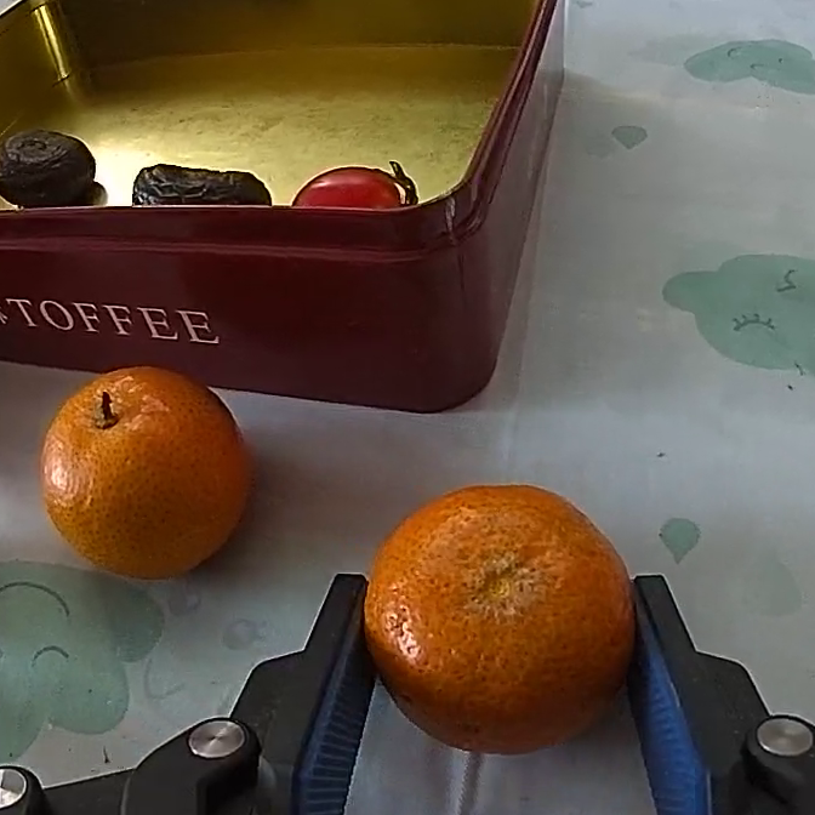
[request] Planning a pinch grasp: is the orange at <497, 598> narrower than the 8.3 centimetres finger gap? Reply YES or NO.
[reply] YES
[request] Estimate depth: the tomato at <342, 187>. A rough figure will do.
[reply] 17 centimetres, roughly.
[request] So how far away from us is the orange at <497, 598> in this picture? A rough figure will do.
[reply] 10 centimetres, roughly.
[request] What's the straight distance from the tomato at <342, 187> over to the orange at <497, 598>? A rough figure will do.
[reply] They're about 11 centimetres apart.
